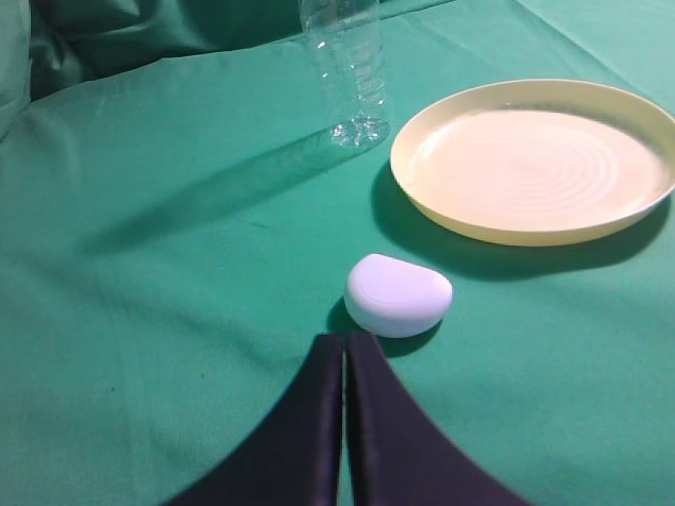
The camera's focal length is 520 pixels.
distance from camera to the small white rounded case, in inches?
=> 10.8 inches
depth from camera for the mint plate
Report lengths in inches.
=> Mint plate not found
